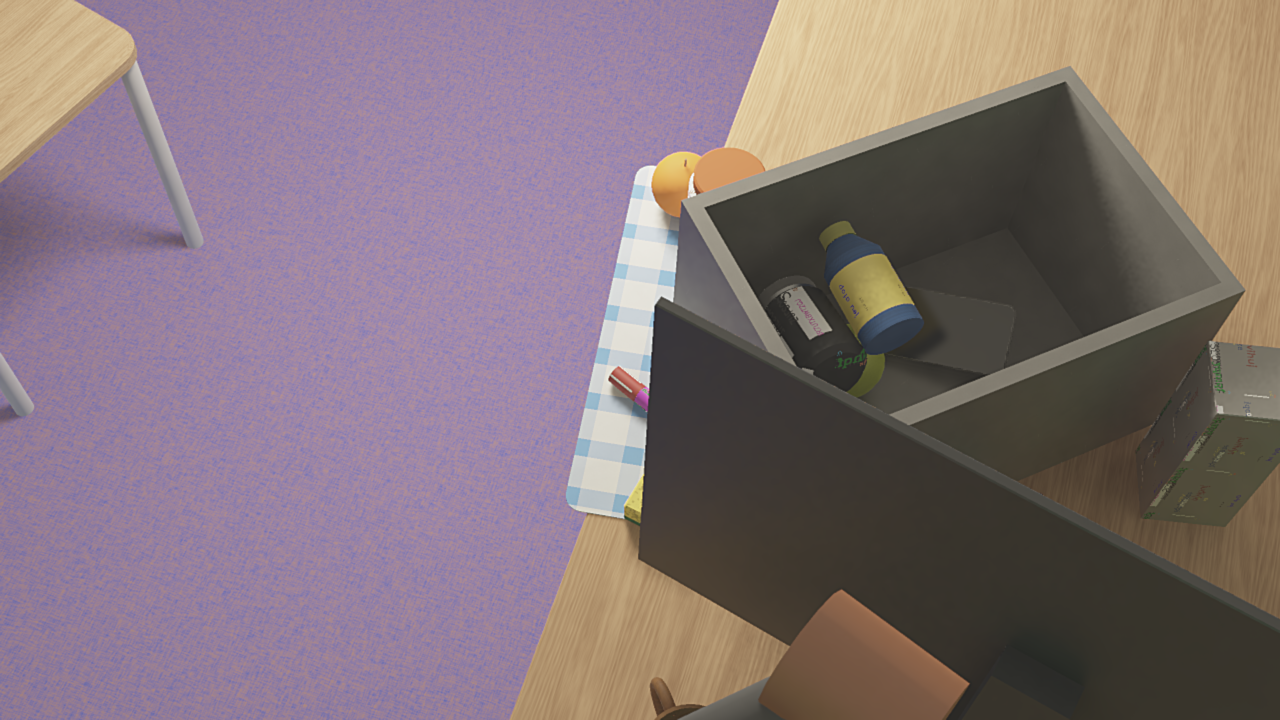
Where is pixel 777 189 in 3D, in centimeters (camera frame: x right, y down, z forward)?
(11.5, -14.3, 126.5)

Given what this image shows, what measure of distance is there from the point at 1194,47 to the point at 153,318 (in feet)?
5.217

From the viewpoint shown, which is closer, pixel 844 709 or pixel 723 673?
pixel 844 709

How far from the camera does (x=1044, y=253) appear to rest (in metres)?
1.457

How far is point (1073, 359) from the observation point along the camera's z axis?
1173mm

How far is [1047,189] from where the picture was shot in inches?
55.58

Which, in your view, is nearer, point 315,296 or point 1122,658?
point 1122,658

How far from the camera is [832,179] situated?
4.231ft

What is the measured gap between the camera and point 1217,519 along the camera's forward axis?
133.5 cm

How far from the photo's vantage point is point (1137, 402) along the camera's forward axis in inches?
52.20

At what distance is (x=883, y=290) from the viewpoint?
127.2 centimetres

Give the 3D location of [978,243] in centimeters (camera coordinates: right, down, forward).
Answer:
(33.6, -11.6, 149.6)

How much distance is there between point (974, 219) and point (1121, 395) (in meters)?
0.254

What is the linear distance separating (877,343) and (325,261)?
4.538 feet

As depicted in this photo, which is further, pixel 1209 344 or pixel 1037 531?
pixel 1209 344

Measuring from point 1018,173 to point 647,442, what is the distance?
56.0 cm

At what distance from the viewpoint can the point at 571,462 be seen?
7.473ft
